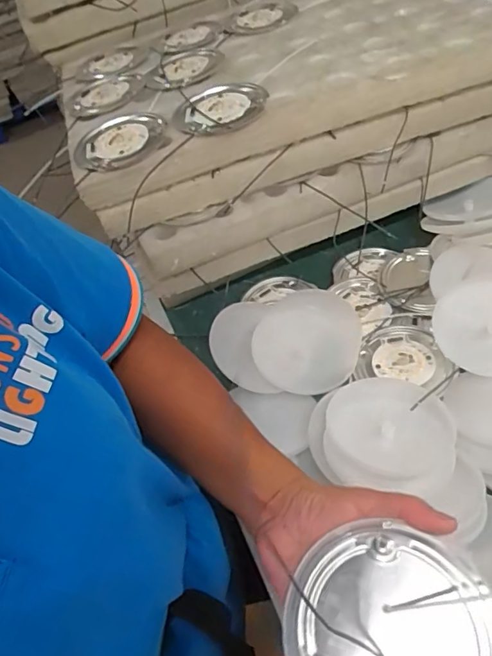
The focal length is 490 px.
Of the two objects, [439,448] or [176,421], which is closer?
[176,421]

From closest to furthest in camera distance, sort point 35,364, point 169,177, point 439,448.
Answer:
point 35,364
point 439,448
point 169,177

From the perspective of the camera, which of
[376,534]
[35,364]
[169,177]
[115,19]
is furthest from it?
[115,19]

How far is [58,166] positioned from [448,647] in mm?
665

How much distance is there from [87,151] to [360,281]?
1.154 ft

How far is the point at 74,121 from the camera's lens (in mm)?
606

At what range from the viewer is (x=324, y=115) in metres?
0.532

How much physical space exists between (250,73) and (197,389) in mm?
421

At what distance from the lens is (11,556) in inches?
7.72

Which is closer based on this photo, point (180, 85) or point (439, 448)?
point (439, 448)

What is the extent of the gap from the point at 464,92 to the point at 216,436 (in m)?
0.484

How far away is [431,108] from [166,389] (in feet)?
1.469

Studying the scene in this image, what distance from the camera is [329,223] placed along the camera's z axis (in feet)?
1.995

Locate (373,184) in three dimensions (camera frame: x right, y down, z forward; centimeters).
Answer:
(15.3, -17.3, 58.8)

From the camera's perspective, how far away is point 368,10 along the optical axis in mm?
662

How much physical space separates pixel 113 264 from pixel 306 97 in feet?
1.048

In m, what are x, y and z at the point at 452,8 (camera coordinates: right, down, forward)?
(0.264, -0.410, 0.626)

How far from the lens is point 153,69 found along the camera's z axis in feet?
2.141

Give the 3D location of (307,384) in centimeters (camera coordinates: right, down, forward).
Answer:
(6.3, 5.9, 50.6)

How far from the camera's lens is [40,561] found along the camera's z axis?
20.3 centimetres

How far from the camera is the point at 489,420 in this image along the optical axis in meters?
0.429

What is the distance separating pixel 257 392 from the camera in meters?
0.506

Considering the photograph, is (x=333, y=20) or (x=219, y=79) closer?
(x=219, y=79)
